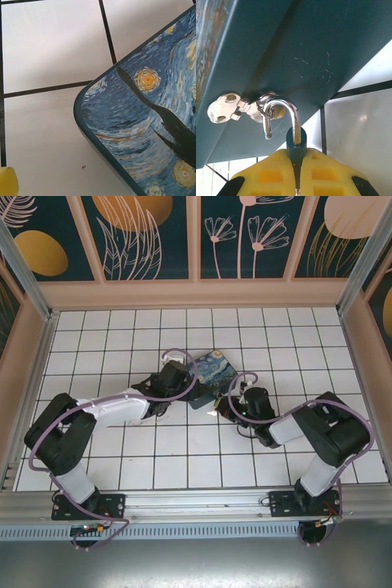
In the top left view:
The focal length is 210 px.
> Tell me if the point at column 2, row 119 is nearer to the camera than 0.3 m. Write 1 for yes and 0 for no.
1
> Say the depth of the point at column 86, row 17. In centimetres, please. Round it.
Approx. 21 cm.
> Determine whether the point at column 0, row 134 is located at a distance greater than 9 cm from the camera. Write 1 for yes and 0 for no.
1
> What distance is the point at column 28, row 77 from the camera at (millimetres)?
Approx. 190 mm.
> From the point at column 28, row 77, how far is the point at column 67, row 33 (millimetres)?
Approx. 56 mm.
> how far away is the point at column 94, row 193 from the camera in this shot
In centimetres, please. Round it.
Approx. 16 cm.
